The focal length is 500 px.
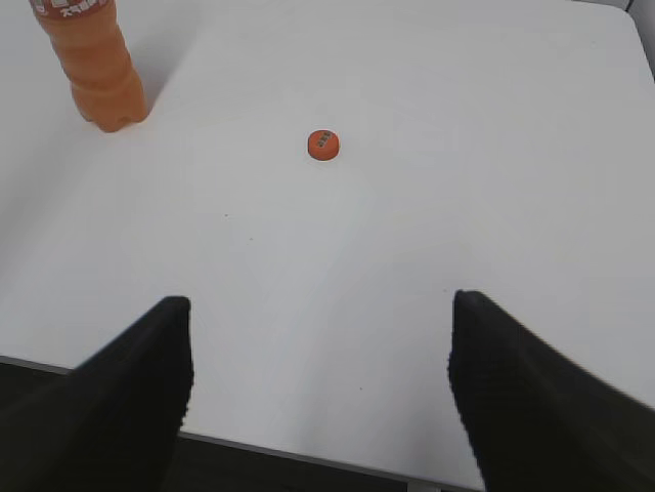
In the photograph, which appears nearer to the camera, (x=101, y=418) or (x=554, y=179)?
(x=101, y=418)

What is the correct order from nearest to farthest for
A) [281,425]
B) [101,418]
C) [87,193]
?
[101,418], [281,425], [87,193]

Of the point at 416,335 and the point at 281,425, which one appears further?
the point at 416,335

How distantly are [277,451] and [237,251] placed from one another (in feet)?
0.50

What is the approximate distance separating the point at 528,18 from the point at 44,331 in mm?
608

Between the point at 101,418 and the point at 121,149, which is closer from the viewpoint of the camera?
the point at 101,418

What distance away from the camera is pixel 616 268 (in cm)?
39.3

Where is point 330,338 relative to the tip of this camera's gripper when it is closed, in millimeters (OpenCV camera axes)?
(1, 52, 229)

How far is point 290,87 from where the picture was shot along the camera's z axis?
521mm

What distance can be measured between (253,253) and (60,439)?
12.90 inches

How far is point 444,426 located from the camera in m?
0.32

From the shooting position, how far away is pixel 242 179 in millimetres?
440

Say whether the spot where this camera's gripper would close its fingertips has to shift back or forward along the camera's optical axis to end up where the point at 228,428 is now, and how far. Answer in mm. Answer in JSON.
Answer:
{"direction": "forward", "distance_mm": 191}

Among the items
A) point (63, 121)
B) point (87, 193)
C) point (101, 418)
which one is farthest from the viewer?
point (63, 121)

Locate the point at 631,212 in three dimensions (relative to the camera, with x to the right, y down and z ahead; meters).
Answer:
(0.255, -0.012, 0.428)

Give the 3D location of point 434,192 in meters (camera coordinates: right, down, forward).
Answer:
(0.091, -0.031, 0.438)

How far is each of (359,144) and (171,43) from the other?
0.842 feet

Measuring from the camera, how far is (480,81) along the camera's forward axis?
1.760 ft

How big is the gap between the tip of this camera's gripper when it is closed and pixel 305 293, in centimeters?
25.3

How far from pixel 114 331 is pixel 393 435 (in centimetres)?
20.0

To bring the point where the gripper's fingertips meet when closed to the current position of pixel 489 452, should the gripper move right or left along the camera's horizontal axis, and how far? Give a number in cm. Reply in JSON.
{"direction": "right", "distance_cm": 3.3}

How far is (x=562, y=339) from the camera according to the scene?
13.99 inches

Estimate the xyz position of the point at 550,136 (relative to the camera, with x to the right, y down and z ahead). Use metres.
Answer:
(0.211, -0.087, 0.485)

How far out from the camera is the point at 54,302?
1.185 ft

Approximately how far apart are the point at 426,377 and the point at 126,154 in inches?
12.65

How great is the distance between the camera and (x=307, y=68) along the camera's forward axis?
544 mm

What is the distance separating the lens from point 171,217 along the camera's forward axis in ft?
1.35
